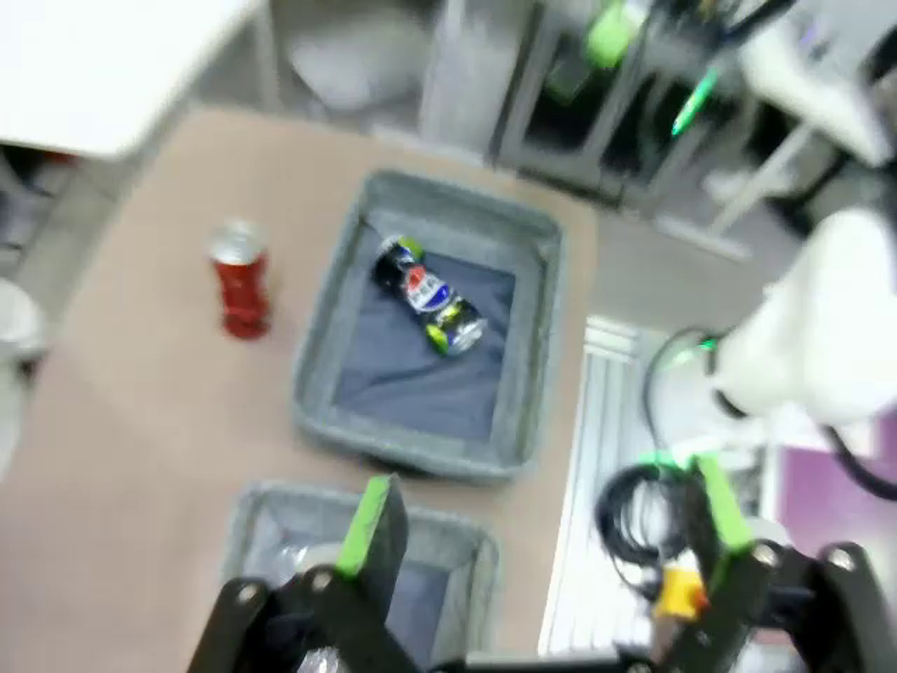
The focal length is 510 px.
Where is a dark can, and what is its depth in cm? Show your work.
Pixel: (453, 323)
Edges: (381, 245), (471, 345)
Span in the image = √((471 − 381)² + (345 − 245)²) = 135 px
True span ≈ 13.8 cm
Depth = focal length × true span ÷ span in the image = 510 × 13.8 ÷ 135 = 52.1 cm
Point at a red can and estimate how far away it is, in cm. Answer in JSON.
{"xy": [238, 253], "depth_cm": 41.1}
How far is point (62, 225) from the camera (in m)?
1.428
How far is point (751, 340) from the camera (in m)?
0.497
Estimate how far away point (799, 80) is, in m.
1.214
